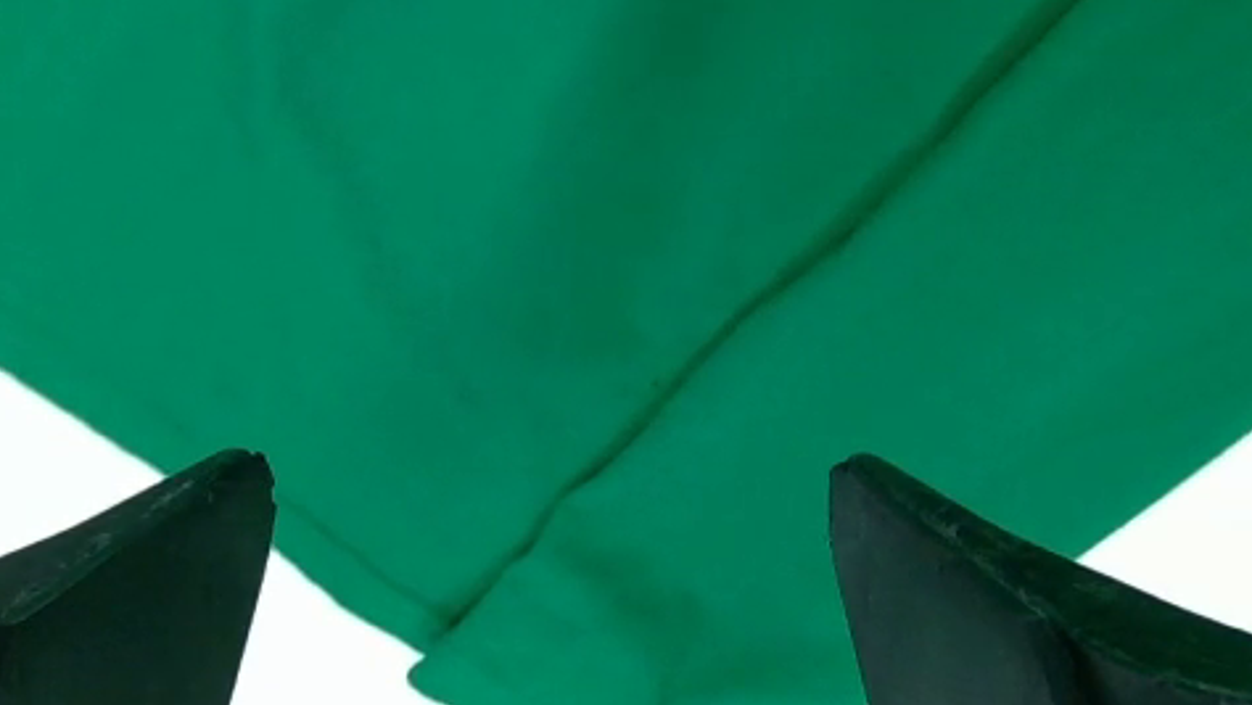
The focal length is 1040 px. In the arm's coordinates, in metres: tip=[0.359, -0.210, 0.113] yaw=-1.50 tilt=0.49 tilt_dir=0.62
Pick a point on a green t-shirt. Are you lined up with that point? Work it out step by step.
Green t-shirt: at (524, 93)
Where the gripper would land: (665, 240)
Error right in the picture ≈ -0.031 m
Error up in the picture ≈ 0.029 m
Picture right, in the arm's axes = (cos(yaw), sin(yaw)) = (cos(-1.50), sin(-1.50)) = (0.071, -0.997)
Picture up, in the arm's axes = (-sin(yaw), cos(yaw)) = (0.997, 0.071)
Move = error right × picture right + error up × picture up = -0.031 × (0.071, -0.997) + 0.029 × (0.997, 0.071) = (0.027, 0.033) m
New position = tip + move = (0.359, -0.210) + (0.027, 0.033) = (0.386, -0.177) m
Distance to move = √(0.027² + 0.033²) = 0.043 m
Lined up (within 0.02 m)? 0.043 ≥ 0.02, so no
